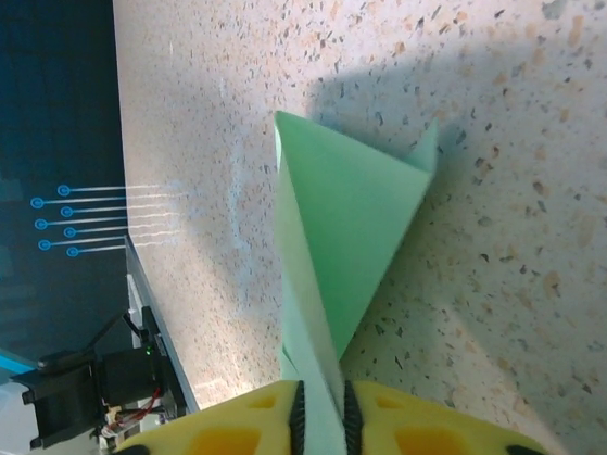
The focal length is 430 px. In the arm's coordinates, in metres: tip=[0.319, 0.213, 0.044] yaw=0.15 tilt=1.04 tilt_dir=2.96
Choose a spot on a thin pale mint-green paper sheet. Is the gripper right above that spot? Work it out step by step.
Thin pale mint-green paper sheet: at (350, 198)
Spot straight below the gripper: (446, 359)
Offset right in the image ~ -0.031 m
Offset up in the image ~ 0.041 m
Image right, in the arm's axes = (cos(yaw), sin(yaw)) = (cos(0.15), sin(0.15)) = (0.989, 0.149)
Image up, in the arm's axes = (-sin(yaw), cos(yaw)) = (-0.149, 0.989)
Move = offset right * image right + offset up * image up = -0.031 * (0.989, 0.149) + 0.041 * (-0.149, 0.989) = (-0.037, 0.036) m
New position = tip + move = (0.319, 0.213) + (-0.037, 0.036) = (0.282, 0.249) m
Distance to move = sqrt((-0.037)**2 + 0.036**2) = 0.052 m
Lined up (within 0.02 m)? 0.052 >= 0.02, so no
